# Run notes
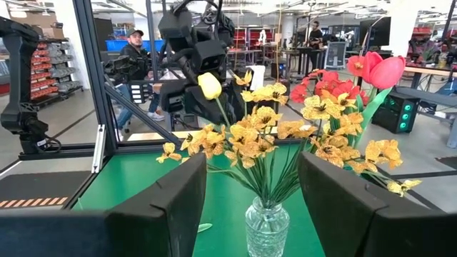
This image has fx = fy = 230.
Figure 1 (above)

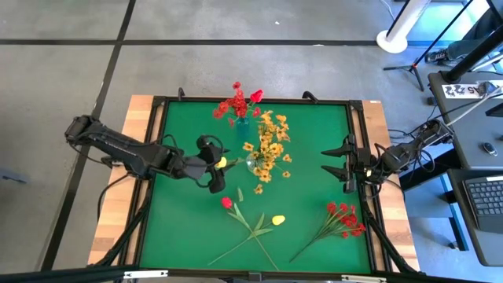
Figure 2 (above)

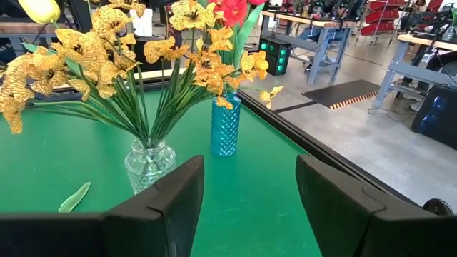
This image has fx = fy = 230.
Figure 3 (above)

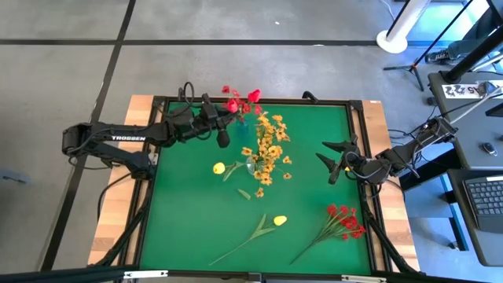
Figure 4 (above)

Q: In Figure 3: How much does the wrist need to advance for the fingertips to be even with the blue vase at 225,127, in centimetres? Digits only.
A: 32.3
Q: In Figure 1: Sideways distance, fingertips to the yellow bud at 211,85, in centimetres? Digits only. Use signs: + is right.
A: -3.9
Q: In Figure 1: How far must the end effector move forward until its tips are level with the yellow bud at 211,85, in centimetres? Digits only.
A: 29.9
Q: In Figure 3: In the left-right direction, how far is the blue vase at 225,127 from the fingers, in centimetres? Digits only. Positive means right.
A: -1.5
